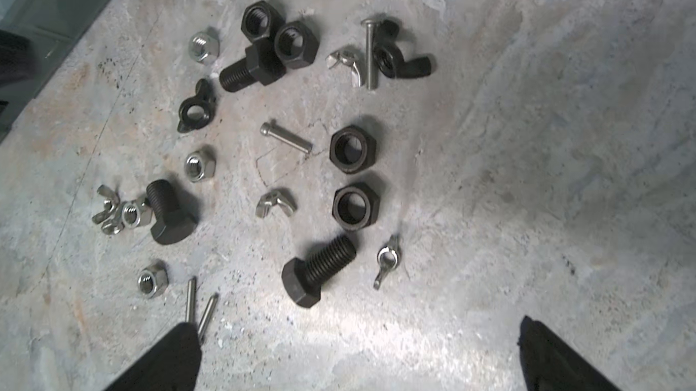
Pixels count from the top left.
Q: Q: how far are the fingertips from the black bolt near [306, 274]?
A: Estimated at 0.100 m.
Q: Measure how far the silver nut near [198, 167] is from the gripper's fingertips.
A: Distance is 0.183 m.
